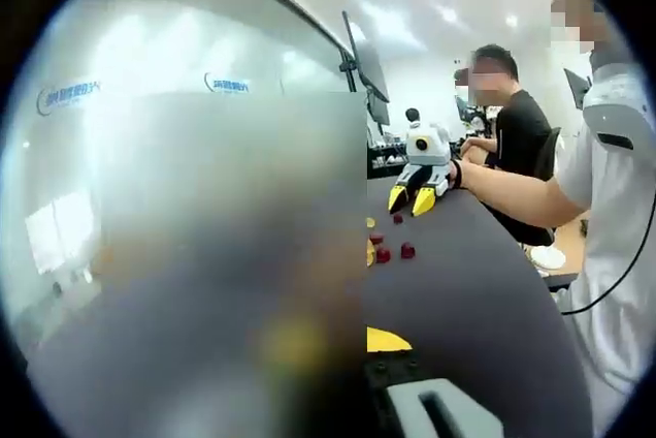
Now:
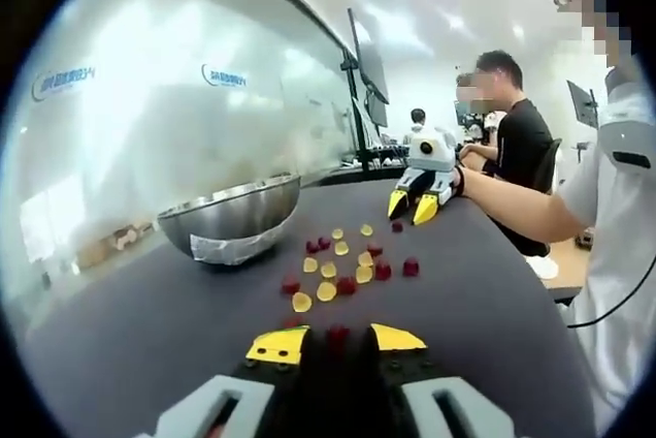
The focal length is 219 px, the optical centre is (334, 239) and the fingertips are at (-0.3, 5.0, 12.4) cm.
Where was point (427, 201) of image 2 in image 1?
[425, 194]
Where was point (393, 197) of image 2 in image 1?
[393, 192]
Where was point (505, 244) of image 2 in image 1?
[500, 231]
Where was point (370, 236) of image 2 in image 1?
[373, 227]
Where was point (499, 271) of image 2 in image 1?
[494, 259]
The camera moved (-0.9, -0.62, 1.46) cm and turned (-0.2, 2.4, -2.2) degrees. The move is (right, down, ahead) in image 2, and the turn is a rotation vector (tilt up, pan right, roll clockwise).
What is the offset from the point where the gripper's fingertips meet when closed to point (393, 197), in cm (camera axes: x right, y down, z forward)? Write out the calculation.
In image 1: (393, 192)
Lens distortion: small
Corrected for the turn = (393, 192) rotated by (0.2, -2.4, 2.2) degrees = (385, 194)
Shift in x = 385 - 393 = -8 px, too small to triangulate
Depth: about 33.3 cm
Right of the camera: about 9.4 cm
Down from the camera: about -6.6 cm
From the fingertips = (right, down, depth) - fingertips = (9.4, -6.6, 33.3) - (-0.3, 5.0, 12.4) = (9.7, -11.6, 20.9) cm
Would the fingertips close on that exact spot? no
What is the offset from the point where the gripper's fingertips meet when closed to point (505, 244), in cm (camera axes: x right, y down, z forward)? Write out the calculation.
In image 1: (500, 231)
Lens distortion: too large to triangulate
Depth: about 19.5 cm
Right of the camera: about 19.8 cm
Down from the camera: about 0.6 cm
From the fingertips = (right, down, depth) - fingertips = (19.8, 0.6, 19.5) - (-0.3, 5.0, 12.4) = (20.1, -4.4, 7.1) cm
Would the fingertips close on that exact spot? no
